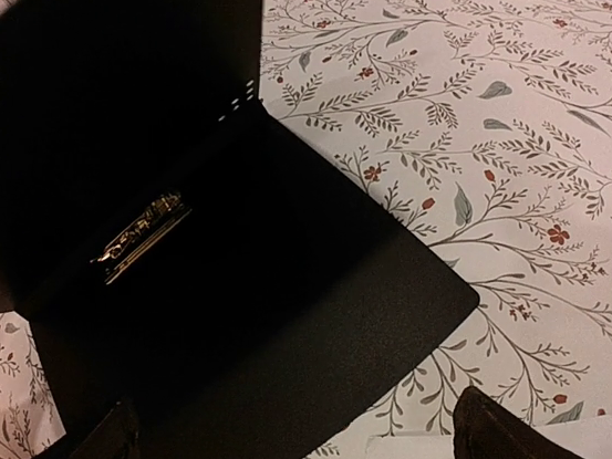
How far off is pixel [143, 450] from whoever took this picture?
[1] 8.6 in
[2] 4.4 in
1
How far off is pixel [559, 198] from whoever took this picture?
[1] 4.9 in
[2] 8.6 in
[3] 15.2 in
2
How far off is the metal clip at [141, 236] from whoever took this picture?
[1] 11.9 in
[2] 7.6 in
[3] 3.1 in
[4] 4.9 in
1
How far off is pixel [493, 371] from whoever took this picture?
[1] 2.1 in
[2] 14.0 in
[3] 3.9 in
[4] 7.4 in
4
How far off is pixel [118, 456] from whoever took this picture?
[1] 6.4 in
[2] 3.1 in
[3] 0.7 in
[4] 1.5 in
2
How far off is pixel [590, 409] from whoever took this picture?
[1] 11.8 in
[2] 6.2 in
2
